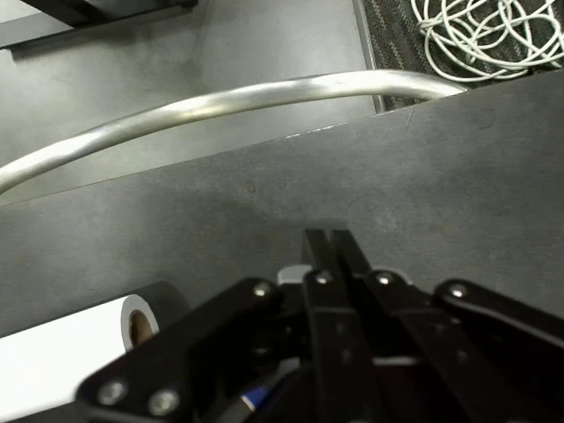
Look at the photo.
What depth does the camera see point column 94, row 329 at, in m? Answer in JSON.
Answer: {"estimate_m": 0.308}
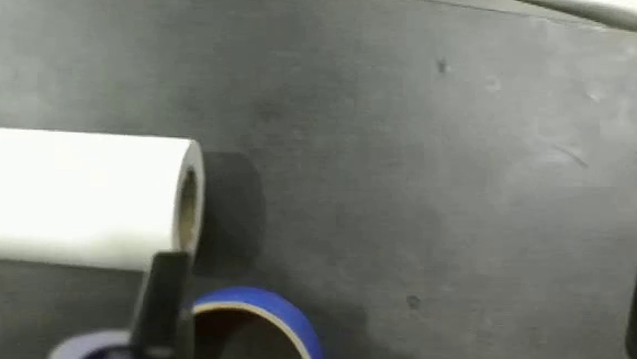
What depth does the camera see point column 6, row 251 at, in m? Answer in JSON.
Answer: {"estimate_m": 0.365}
